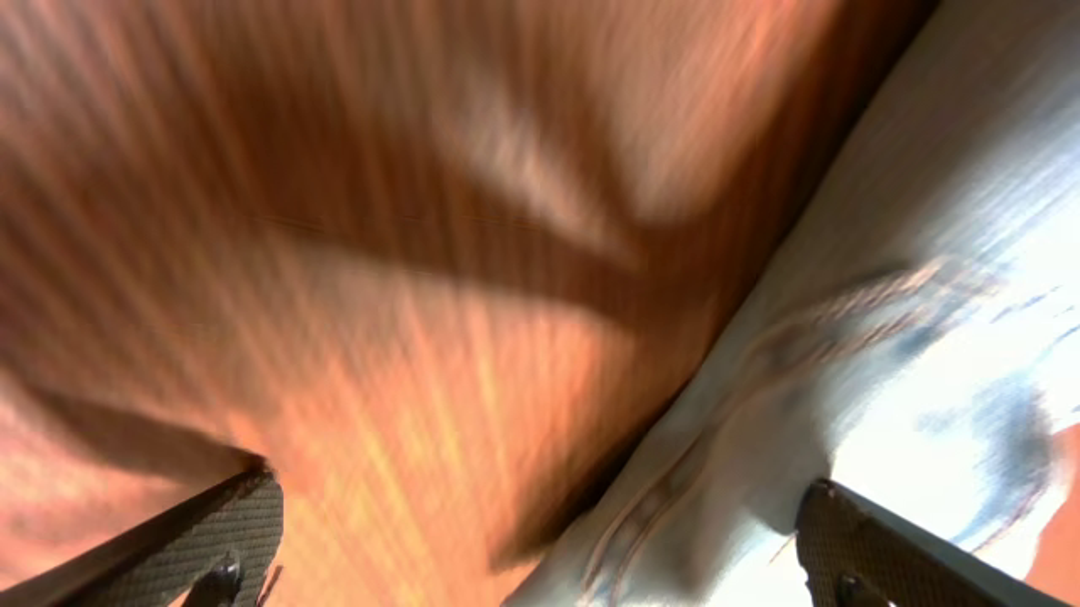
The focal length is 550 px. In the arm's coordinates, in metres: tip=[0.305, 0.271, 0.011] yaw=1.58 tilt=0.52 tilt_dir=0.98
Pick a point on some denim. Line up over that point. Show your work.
Denim: at (928, 284)
Going straight down, the gripper lands at: (497, 418)
Error right in the image ≈ 0.068 m
Error up in the image ≈ 0.031 m
Image right, in the arm's axes = (cos(yaw), sin(yaw)) = (cos(1.58), sin(1.58)) = (-0.009, 1.000)
Image up, in the arm's axes = (-sin(yaw), cos(yaw)) = (-1.000, -0.009)
Move = error right × image right + error up × image up = 0.068 × (-0.009, 1.000) + 0.031 × (-1.000, -0.009) = (-0.032, 0.068) m
Goal = tip + move = (0.305, 0.271) + (-0.032, 0.068) = (0.273, 0.339) m
Distance to move = √((-0.032)² + 0.068²) = 0.075 m
Lined up before moving (within 0.02 m)? 0.075 ≥ 0.02, so no
